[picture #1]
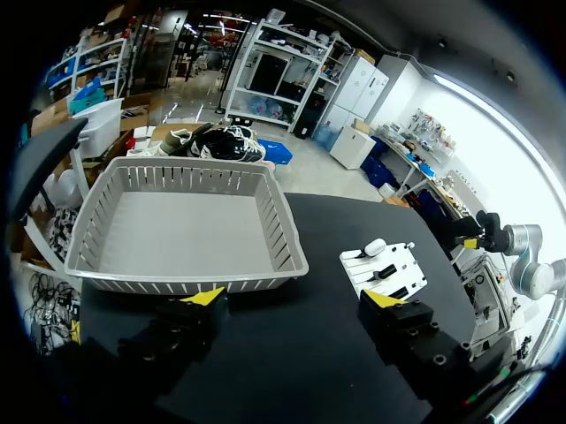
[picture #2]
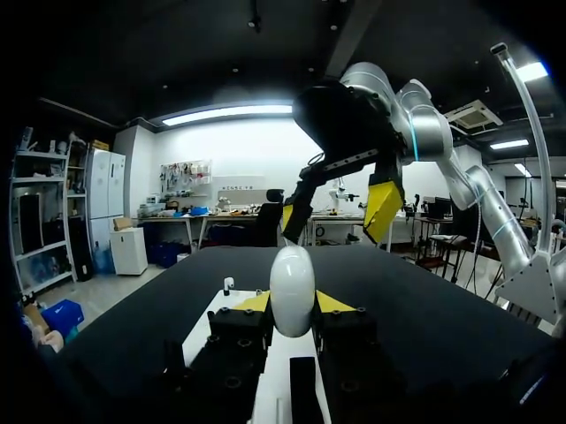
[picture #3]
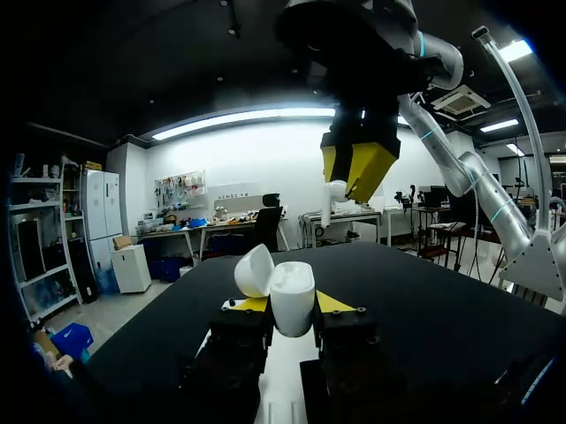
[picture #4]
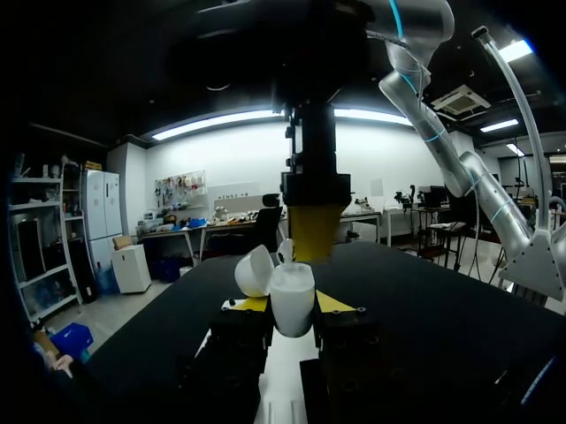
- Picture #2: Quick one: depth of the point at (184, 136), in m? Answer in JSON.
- {"value_m": 2.87}
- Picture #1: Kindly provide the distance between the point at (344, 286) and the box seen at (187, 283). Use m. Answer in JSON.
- {"value_m": 0.28}
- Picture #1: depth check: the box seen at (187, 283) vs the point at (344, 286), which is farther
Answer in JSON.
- {"value": "point at (344, 286)"}
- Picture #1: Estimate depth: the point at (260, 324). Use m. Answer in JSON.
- {"value_m": 0.24}
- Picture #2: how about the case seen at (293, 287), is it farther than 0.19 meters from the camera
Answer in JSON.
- {"value": false}
